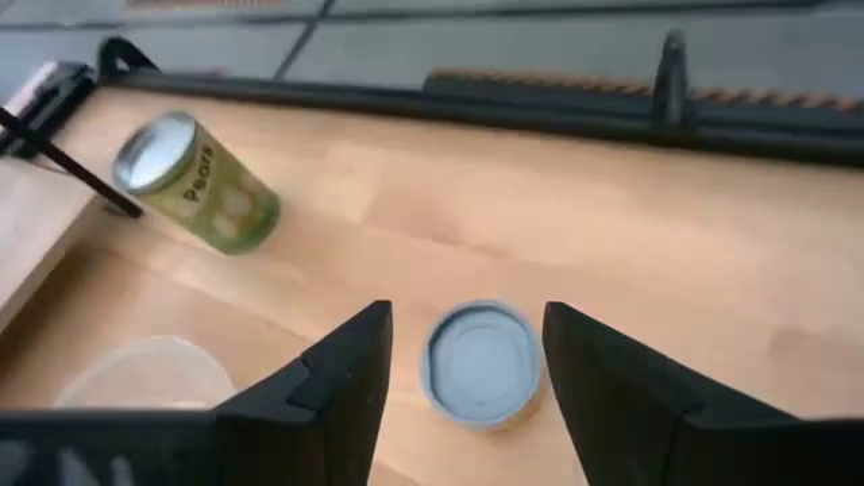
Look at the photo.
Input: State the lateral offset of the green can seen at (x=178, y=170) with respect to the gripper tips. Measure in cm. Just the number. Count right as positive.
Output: -17.9
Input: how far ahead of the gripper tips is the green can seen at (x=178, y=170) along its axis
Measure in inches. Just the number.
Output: 7.4
